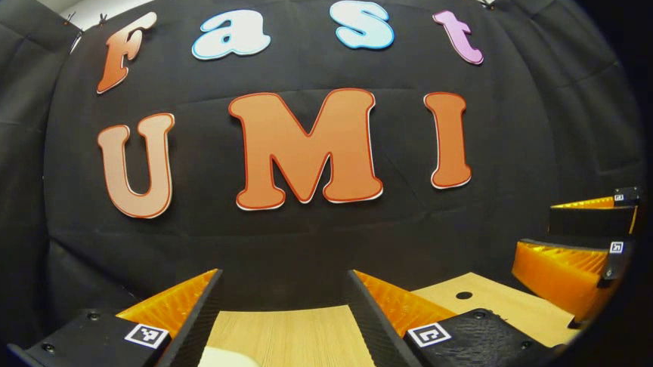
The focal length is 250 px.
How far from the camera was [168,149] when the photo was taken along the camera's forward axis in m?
0.539

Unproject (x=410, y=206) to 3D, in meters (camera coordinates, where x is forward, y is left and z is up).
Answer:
(0.648, -0.238, -0.073)

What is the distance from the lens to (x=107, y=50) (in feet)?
1.549

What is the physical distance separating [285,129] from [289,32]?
0.338 m

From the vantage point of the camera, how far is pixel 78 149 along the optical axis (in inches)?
18.79

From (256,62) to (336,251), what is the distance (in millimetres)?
624

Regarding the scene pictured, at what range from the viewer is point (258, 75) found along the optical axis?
21.96 inches

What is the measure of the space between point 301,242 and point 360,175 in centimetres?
25.0

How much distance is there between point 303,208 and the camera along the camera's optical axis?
610 mm

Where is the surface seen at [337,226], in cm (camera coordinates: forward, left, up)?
(62.9, -3.1, -12.7)

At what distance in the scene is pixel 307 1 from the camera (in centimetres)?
56.5

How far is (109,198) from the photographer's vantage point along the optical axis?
0.516 meters

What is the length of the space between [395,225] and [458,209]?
21.8 centimetres

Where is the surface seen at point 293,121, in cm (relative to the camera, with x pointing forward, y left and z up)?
(57.7, 7.8, 17.3)

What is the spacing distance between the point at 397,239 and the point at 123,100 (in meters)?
0.952

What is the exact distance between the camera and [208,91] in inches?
21.39

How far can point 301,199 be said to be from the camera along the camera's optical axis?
593mm

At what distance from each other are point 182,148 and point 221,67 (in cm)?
27.6
